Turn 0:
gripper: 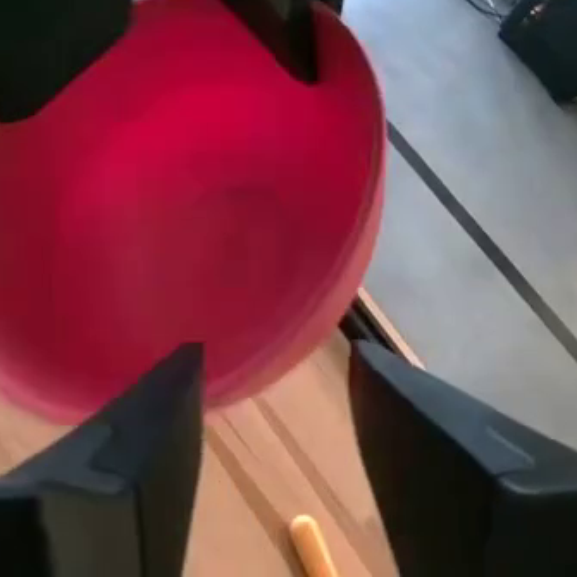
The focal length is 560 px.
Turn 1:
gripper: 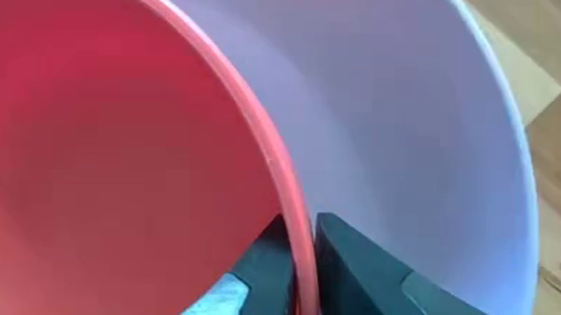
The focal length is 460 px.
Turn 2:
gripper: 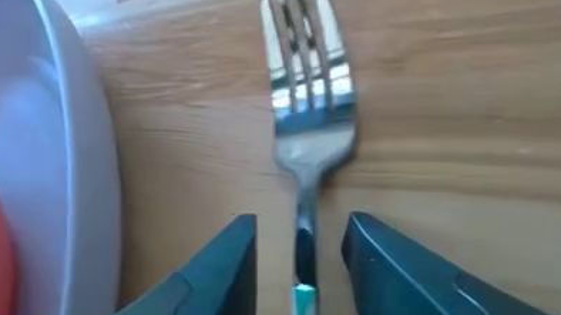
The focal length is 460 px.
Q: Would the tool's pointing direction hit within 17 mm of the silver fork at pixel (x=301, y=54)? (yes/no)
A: no
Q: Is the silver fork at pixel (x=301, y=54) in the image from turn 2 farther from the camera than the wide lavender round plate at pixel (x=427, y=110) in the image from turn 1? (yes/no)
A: no
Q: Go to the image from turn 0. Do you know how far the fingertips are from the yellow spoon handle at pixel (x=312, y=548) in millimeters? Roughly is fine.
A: about 288 mm
